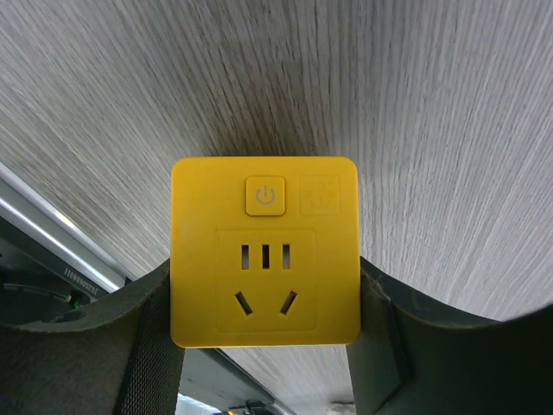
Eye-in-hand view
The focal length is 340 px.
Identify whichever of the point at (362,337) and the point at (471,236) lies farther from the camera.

The point at (471,236) lies farther out.

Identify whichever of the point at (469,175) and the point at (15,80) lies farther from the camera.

The point at (469,175) lies farther out.

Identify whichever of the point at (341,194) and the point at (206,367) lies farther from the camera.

The point at (206,367) lies farther out.

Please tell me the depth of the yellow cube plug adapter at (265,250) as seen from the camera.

I'd estimate 106 mm.

